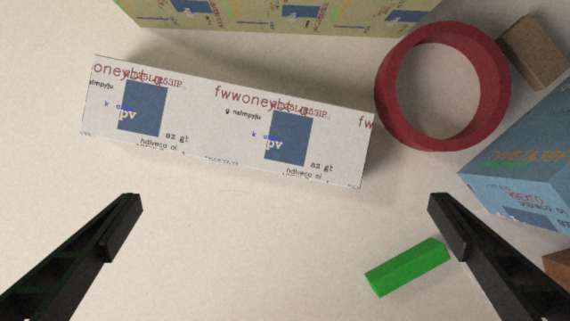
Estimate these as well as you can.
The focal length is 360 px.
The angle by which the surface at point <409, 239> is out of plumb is 90°.
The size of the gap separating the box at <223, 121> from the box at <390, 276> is 66 mm.
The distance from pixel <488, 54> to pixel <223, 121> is 195 mm.
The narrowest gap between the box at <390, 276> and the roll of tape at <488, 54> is 66 mm.
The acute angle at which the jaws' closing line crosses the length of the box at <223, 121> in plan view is 12°.
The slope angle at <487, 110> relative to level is 90°.
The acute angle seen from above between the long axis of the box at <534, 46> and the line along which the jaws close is 50°.
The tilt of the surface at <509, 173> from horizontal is 90°.
